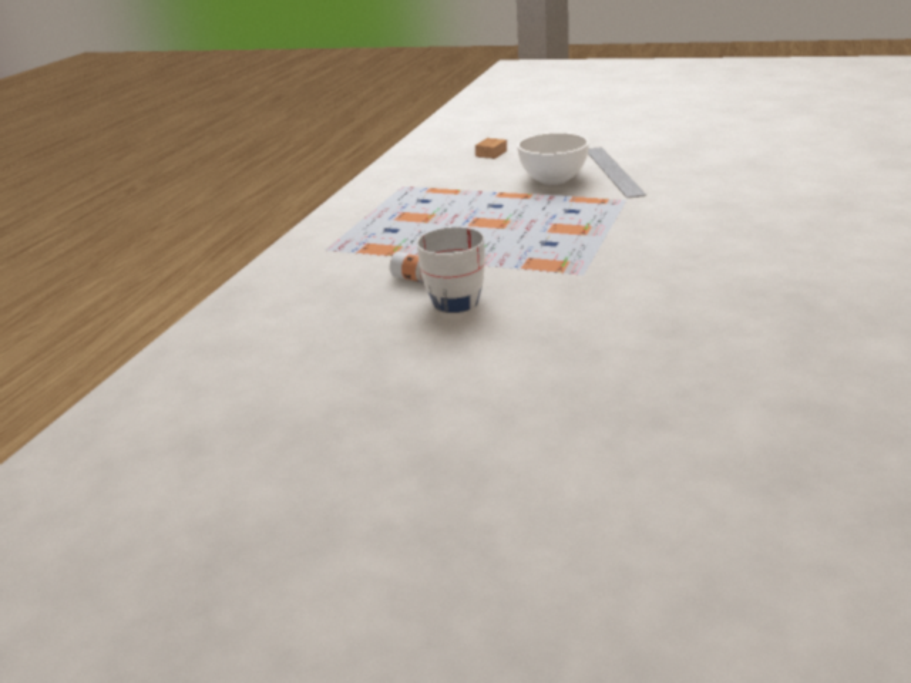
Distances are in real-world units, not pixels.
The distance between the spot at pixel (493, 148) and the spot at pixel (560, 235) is 291 millimetres.
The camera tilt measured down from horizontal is 30°.
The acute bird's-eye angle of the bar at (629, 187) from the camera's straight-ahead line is 4°.
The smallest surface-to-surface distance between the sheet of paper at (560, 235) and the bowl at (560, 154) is 24 millimetres.
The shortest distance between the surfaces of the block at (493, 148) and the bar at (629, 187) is 110 millimetres.
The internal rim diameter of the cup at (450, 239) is 60 millimetres.
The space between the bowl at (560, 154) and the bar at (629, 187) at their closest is 34 millimetres.
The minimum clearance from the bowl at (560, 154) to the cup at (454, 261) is 270 millimetres.
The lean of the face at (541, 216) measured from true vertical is 90°.
